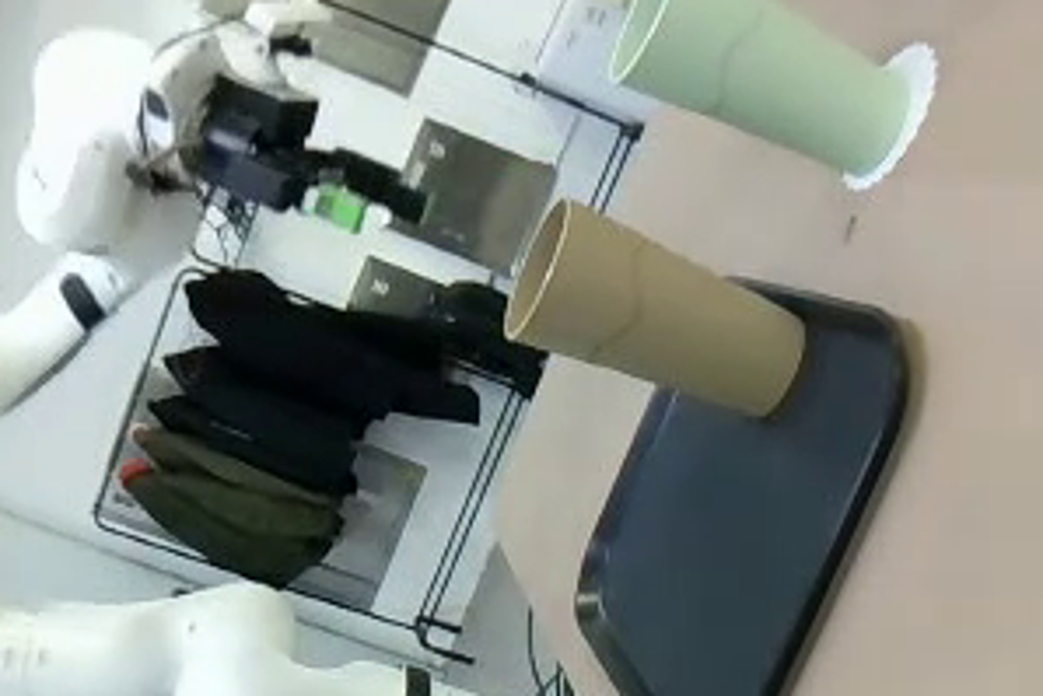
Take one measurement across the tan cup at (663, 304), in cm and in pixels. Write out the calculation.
Real span ≈ 6.9 cm
Edge pixels: (640, 377), (678, 257)
Span in the image = √((678 - 640)² + (377 - 257)²) = 126 px
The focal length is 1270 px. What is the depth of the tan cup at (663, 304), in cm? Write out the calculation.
Depth = focal length × real span / span in the image = 1270 × 6.9 / 126 = 69.5 cm
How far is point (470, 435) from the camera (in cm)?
451.4
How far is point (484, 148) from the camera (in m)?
4.379
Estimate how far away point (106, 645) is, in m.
1.088
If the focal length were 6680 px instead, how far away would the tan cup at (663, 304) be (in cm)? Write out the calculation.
Depth = focal length × real span / span in the image = 6680 × 6.9 / 126 = 365.8 cm
